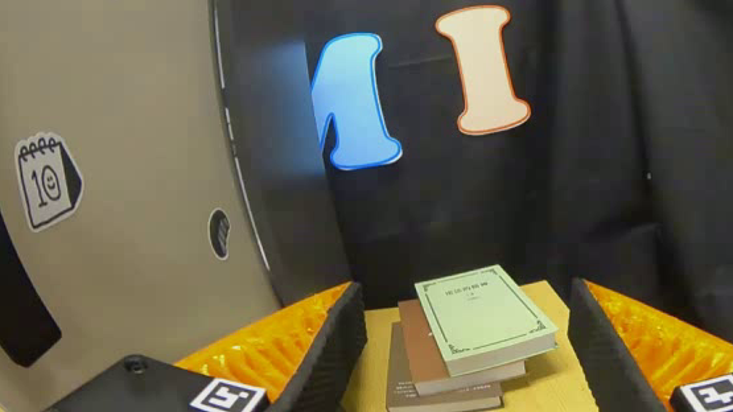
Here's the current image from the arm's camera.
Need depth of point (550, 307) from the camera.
69.6cm.
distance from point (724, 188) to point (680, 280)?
23.5cm.
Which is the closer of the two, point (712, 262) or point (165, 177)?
Point (165, 177).
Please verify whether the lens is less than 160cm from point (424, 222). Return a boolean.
True
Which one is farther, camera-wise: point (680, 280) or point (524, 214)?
Point (524, 214).
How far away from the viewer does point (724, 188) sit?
52.2cm.
